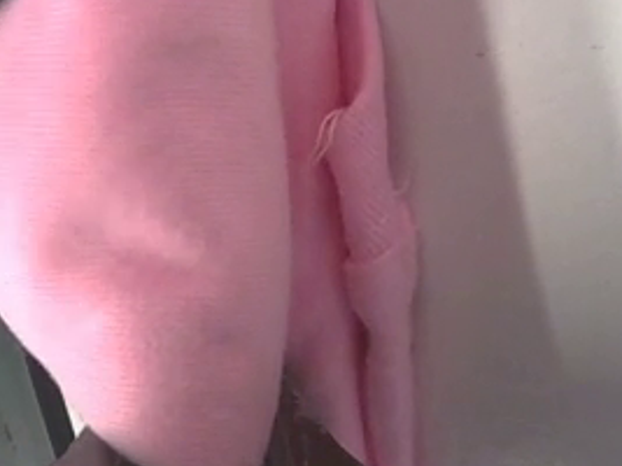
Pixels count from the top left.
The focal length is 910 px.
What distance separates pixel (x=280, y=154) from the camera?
4.4 inches.
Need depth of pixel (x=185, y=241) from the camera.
4.1 inches.
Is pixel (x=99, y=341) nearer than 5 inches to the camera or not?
Yes.
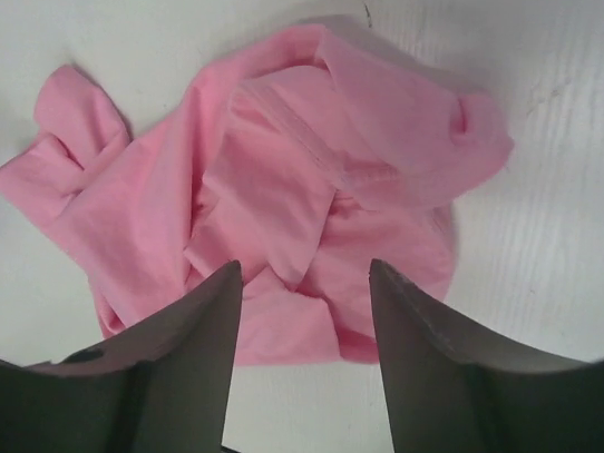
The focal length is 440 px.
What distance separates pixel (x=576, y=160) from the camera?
9.0 inches.
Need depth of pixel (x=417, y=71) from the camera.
9.6 inches.
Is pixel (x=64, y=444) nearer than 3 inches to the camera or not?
Yes.
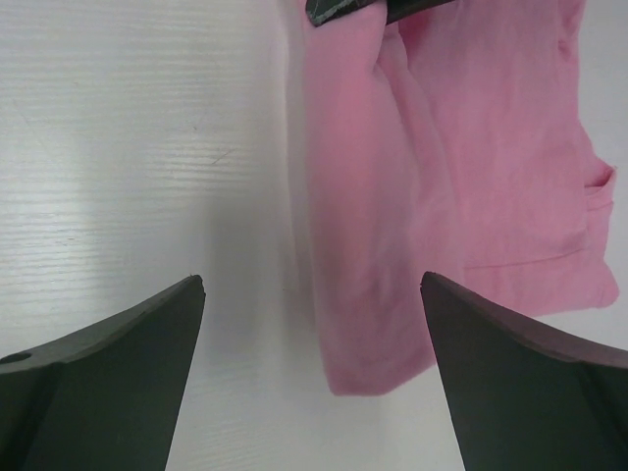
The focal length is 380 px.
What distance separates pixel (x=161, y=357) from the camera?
4.3 inches.
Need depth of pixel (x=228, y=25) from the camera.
7.5 inches.
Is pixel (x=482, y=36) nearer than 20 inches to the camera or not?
Yes.
